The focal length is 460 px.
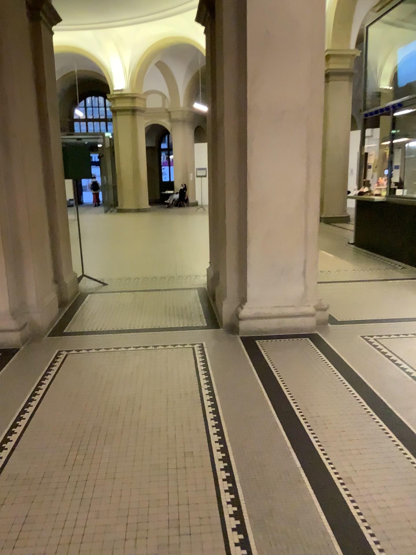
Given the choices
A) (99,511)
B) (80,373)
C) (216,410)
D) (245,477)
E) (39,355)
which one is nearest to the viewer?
(99,511)

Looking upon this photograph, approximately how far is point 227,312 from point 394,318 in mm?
1633

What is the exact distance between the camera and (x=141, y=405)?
2898mm

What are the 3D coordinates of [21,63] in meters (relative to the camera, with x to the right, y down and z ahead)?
(-1.62, -1.82, 4.03)

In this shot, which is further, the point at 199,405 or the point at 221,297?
the point at 221,297

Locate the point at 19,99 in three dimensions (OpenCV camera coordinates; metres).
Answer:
(-1.62, -1.48, 3.98)

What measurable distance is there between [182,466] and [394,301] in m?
3.47

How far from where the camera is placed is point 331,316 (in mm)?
4512

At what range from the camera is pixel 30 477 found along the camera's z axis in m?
2.21

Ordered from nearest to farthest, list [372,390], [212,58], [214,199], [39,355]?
[372,390], [39,355], [212,58], [214,199]

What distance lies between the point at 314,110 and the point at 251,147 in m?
0.67

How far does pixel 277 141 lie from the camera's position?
3938mm

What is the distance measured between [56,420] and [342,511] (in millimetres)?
1671

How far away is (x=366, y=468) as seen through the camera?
223 cm

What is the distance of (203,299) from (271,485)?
9.71ft

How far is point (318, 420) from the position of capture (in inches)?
105

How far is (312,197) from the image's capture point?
422 cm

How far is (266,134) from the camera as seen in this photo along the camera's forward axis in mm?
3916

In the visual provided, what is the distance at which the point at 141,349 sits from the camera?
3857 millimetres

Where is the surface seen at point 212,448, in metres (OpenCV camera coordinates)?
(0.03, 0.93, 2.42)

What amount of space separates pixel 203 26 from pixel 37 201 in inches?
91.8

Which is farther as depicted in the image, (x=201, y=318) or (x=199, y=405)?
(x=201, y=318)
